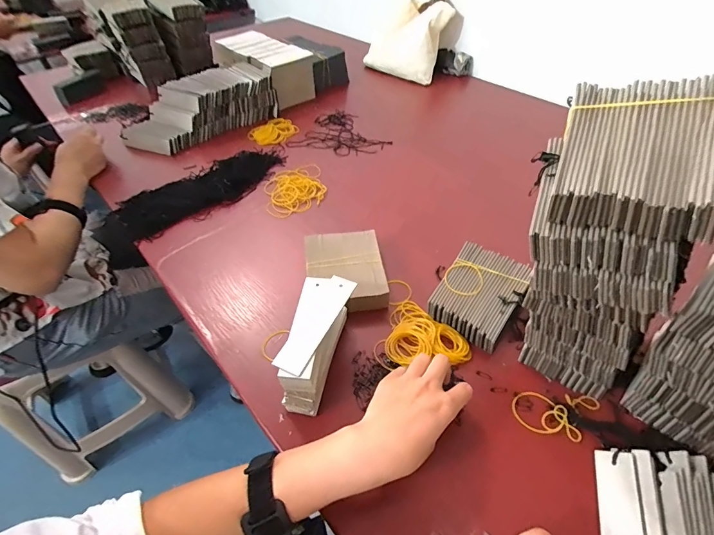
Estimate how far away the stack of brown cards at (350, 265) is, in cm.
53.0
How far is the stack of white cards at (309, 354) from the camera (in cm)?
42.1
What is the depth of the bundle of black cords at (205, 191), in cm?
69.6
